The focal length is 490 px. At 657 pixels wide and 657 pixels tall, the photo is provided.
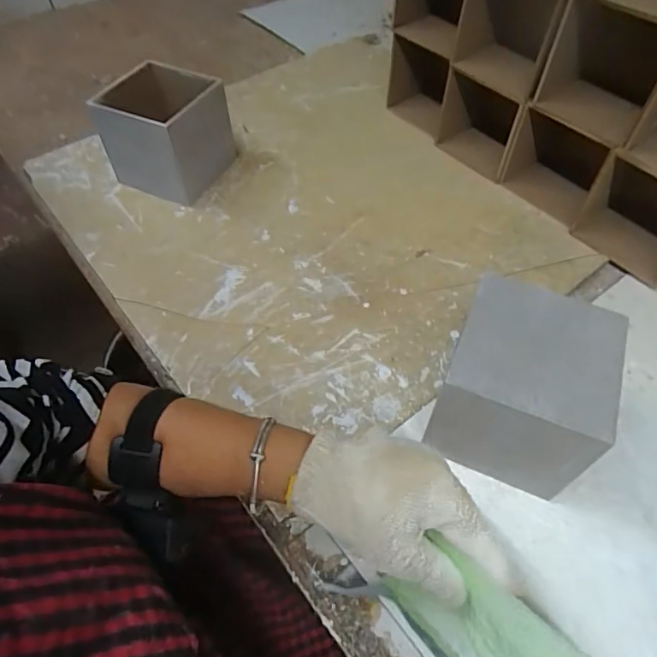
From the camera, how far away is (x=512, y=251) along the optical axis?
0.567 meters

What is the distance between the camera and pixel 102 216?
60.1cm

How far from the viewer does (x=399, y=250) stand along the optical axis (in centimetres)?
56.6

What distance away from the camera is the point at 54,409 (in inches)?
12.70

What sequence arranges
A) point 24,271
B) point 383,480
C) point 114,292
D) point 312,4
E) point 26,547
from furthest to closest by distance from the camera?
1. point 312,4
2. point 24,271
3. point 114,292
4. point 383,480
5. point 26,547

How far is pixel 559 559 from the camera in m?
0.363

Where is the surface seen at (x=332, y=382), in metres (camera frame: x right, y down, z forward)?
(0.004, 0.051, 0.459)

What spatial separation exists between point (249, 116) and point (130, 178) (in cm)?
22.5

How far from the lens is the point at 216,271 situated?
1.781 feet

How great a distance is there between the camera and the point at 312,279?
540mm

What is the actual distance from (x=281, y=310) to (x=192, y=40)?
74.3cm

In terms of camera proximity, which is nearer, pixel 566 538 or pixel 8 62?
pixel 566 538

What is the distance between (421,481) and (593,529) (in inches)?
7.07

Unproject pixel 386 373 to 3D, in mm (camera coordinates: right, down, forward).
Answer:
(55, 43, 466)

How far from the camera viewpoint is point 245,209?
2.023 feet

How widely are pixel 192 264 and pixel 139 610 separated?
0.371 metres

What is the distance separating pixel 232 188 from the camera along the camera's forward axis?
63.3cm

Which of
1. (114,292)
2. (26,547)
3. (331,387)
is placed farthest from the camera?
(114,292)

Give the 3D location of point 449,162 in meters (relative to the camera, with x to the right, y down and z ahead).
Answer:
(0.164, -0.225, 0.665)

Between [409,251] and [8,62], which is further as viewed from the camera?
[8,62]

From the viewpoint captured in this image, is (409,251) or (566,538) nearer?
(566,538)

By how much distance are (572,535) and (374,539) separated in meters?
0.186

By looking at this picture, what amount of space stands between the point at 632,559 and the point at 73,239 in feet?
2.051
